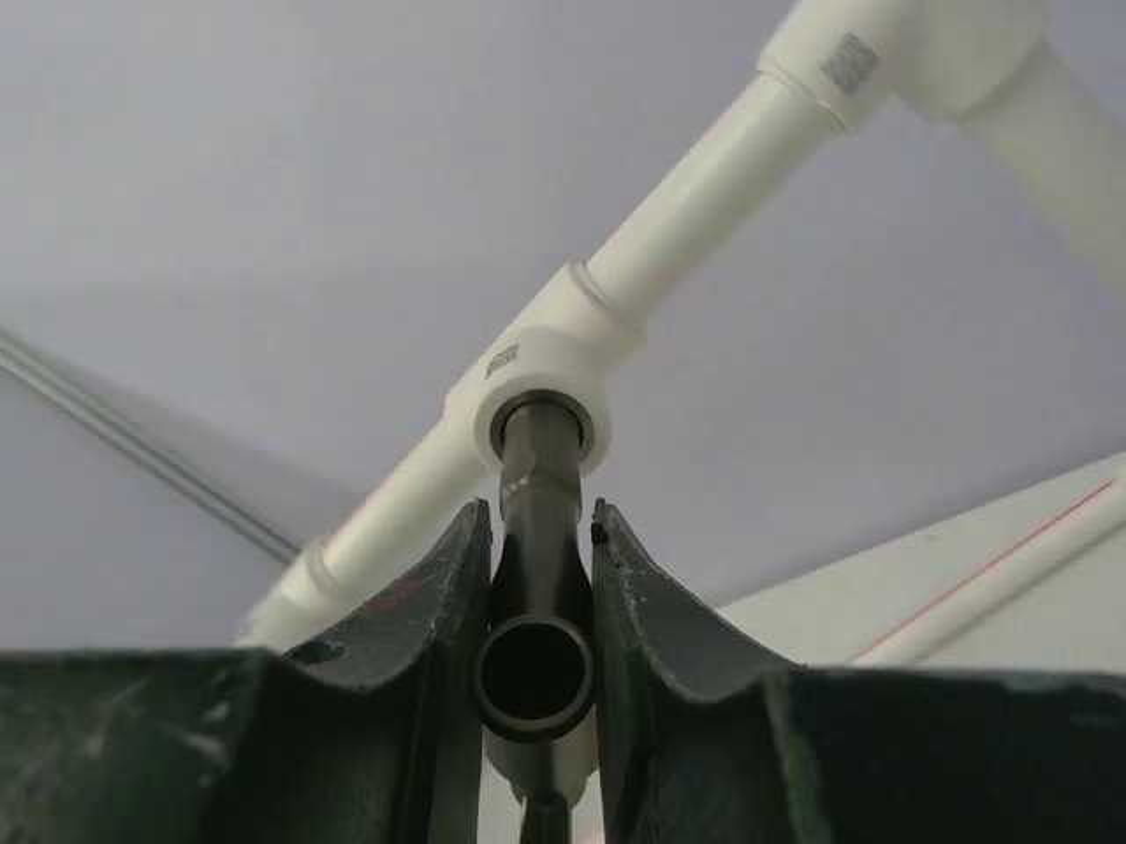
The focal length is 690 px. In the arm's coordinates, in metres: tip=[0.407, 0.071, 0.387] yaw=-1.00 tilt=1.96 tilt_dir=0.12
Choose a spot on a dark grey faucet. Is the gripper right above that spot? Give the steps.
Dark grey faucet: at (537, 466)
Going straight down, the gripper lands at: (545, 521)
Gap right in the image ≈ 0.005 m
Gap up in the image ≈ 0.010 m
Image right, in the arm's axes = (cos(yaw), sin(yaw)) = (cos(-1.00), sin(-1.00)) = (0.540, -0.841)
Image up, in the arm's axes = (-sin(yaw), cos(yaw)) = (0.841, 0.540)
Move = gap right × image right + gap up × image up = 0.005 × (0.540, -0.841) + 0.010 × (0.841, 0.540) = (0.011, 0.001) m
New position = tip + move = (0.407, 0.071) + (0.011, 0.001) = (0.418, 0.072) m
Distance to move = √(0.011² + 0.001²) = 0.011 m
Lined up (within 0.02 m)? 0.011 < 0.02, so yes
